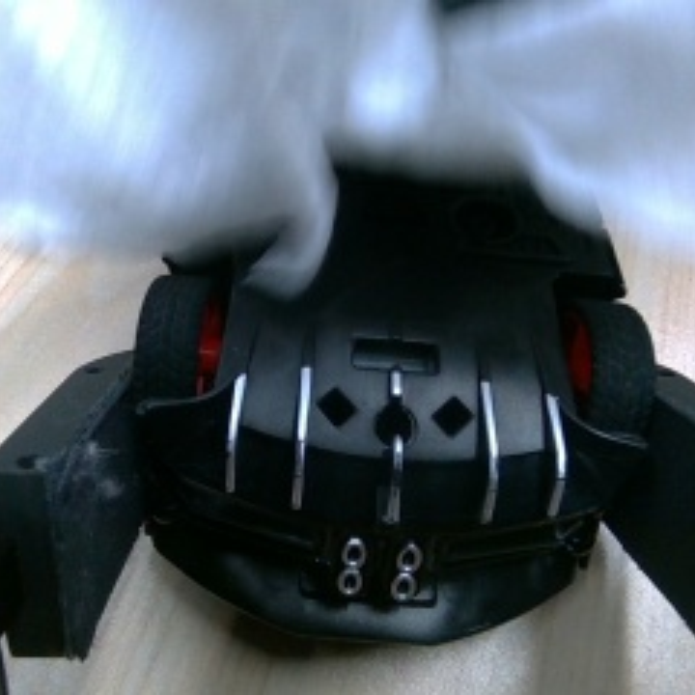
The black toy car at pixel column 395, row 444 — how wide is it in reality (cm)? The true width of the black toy car at pixel column 395, row 444 is 6.4cm.
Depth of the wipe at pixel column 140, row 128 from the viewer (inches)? In camera coordinates, the wipe at pixel column 140, row 128 has a depth of 2.9in.
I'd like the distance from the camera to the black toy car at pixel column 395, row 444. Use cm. The distance between the lens and the black toy car at pixel column 395, row 444 is 7.0cm.
